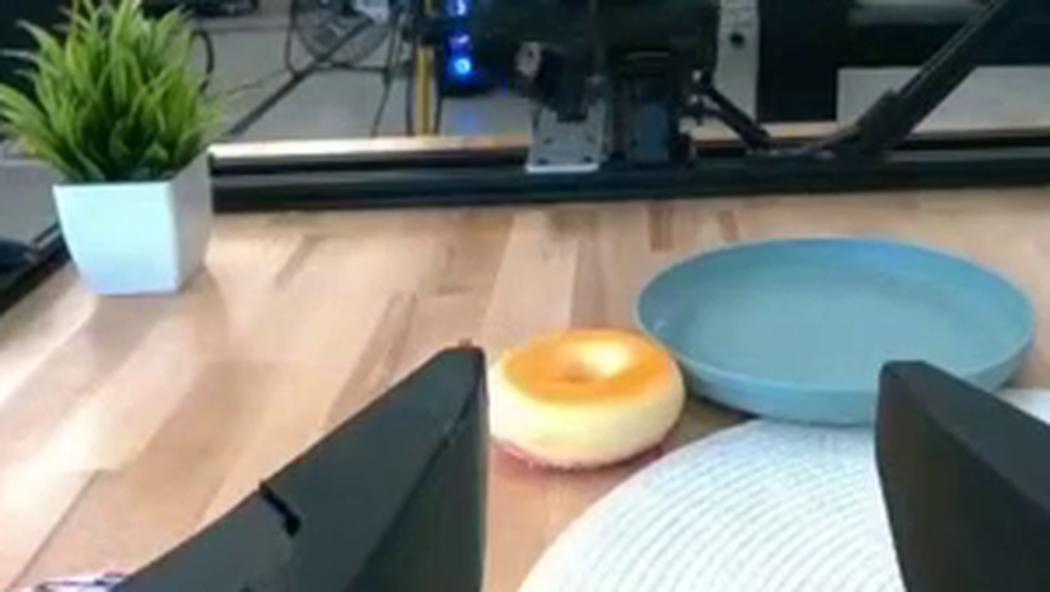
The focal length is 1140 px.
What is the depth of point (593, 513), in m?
0.413
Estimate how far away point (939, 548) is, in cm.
9.2
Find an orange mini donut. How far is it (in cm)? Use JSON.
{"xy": [589, 387], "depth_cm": 43.9}
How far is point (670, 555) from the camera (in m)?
0.389
